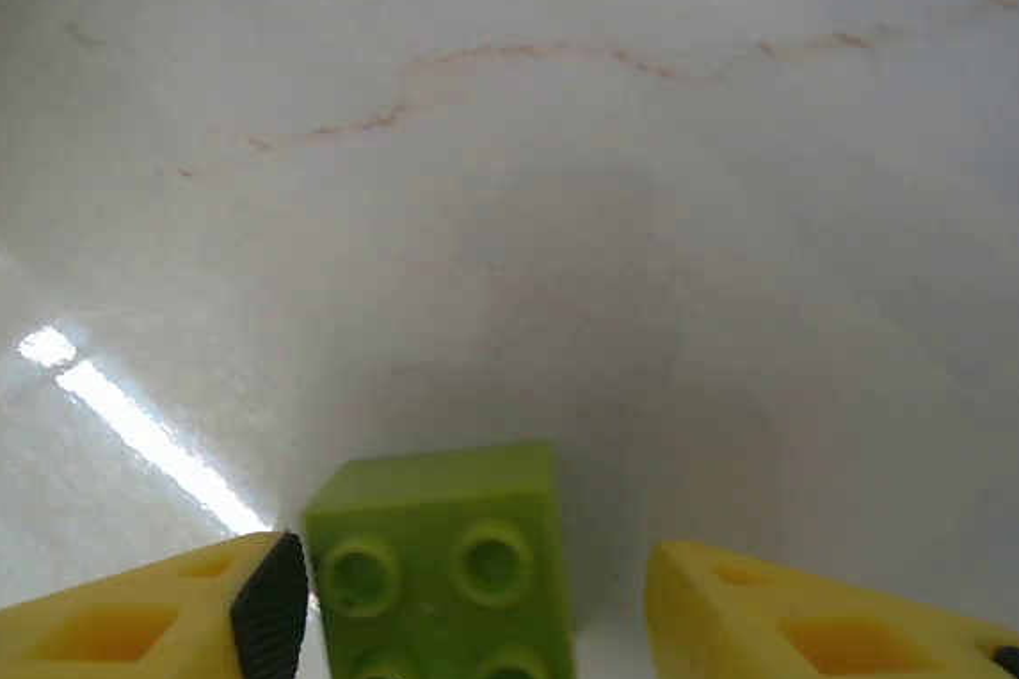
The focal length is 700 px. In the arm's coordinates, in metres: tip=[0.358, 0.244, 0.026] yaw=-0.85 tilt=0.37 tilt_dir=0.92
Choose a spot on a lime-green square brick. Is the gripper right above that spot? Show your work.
Lime-green square brick: pixel (443, 612)
Going straight down, the gripper lands at: (483, 567)
Gap right in the picture ≈ -0.004 m
Gap up in the picture ≈ -0.002 m
Picture right, in the arm's axes = (cos(yaw), sin(yaw)) = (cos(-0.85), sin(-0.85)) = (0.660, -0.751)
Picture up, in the arm's axes = (-sin(yaw), cos(yaw)) = (0.751, 0.660)
Move = gap right * picture right + gap up * picture up = -0.004 * (0.660, -0.751) + (-0.002) * (0.751, 0.660) = (-0.004, 0.002) m
Goal = tip + move = (0.358, 0.244) + (-0.004, 0.002) = (0.354, 0.246) m
Distance to move = sqrt((-0.004)^2 + 0.002^2) = 0.004 m
Lined up (within 0.02 m)? 0.004 < 0.02, so yes
